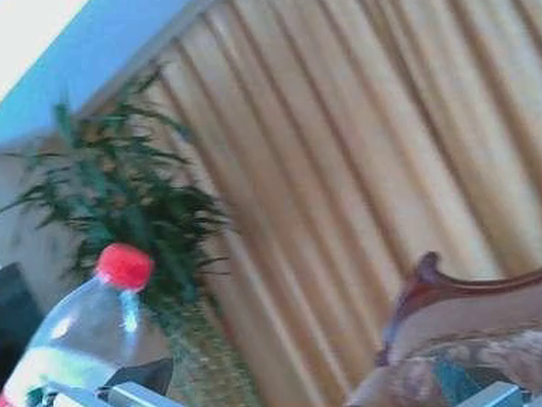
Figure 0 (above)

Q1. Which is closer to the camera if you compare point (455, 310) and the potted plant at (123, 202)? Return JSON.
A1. {"answer": "point (455, 310)"}

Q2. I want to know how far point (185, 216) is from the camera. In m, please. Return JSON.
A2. {"answer_m": 2.18}

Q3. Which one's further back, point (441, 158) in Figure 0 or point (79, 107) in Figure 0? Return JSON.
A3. {"answer": "point (79, 107) in Figure 0"}

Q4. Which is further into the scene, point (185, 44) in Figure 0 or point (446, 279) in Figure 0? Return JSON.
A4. {"answer": "point (185, 44) in Figure 0"}

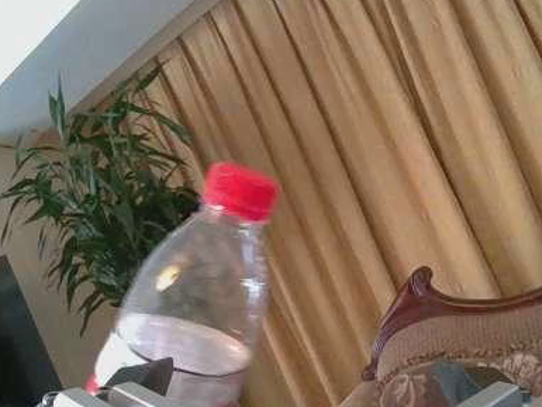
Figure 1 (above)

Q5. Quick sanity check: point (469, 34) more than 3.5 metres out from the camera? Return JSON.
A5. {"answer": false}

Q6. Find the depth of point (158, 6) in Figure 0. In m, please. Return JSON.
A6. {"answer_m": 2.39}

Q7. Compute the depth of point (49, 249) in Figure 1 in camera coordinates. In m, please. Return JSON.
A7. {"answer_m": 2.59}

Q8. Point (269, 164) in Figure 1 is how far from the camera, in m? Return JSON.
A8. {"answer_m": 2.61}

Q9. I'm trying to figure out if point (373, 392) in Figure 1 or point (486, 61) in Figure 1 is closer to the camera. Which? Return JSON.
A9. {"answer": "point (373, 392) in Figure 1"}

